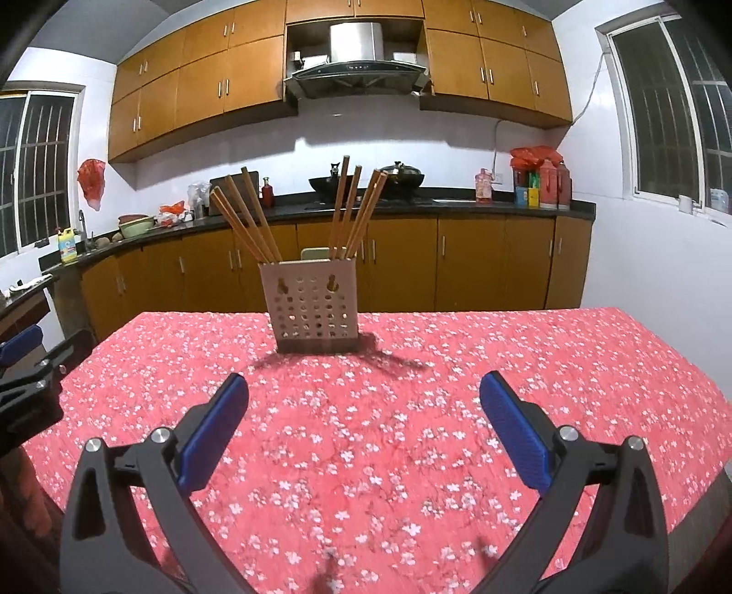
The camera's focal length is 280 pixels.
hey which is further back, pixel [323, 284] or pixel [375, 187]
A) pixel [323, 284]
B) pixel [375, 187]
A) pixel [323, 284]

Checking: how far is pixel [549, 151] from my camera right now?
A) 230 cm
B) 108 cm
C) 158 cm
C) 158 cm

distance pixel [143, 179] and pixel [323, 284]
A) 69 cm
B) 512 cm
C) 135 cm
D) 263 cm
D) 263 cm

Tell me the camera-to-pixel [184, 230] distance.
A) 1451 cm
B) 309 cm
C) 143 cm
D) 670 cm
C) 143 cm

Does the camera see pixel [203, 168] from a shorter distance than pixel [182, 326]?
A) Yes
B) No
B) No

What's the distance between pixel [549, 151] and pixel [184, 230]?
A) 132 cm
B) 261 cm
B) 261 cm

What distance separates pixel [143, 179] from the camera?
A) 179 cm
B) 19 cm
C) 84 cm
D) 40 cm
A) 179 cm

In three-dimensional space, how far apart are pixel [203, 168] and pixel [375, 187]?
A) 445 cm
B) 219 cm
B) 219 cm

